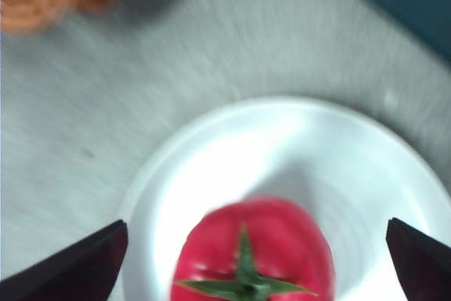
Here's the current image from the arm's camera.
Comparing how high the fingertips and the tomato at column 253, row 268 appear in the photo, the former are higher.
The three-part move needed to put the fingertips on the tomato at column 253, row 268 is 0.002 metres left, 0.024 metres down and 0.009 metres forward.
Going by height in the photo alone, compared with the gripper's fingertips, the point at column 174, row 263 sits lower.
